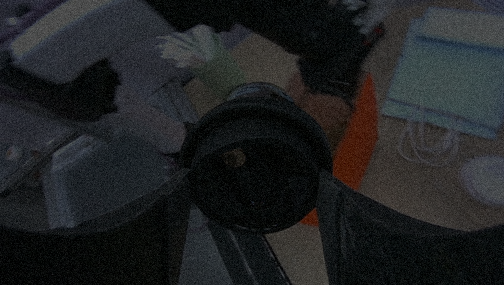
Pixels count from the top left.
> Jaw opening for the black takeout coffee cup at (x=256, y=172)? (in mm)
83 millimetres
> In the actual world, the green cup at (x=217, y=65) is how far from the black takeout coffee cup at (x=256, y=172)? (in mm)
526 millimetres
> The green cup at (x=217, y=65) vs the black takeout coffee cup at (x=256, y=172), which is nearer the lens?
the black takeout coffee cup
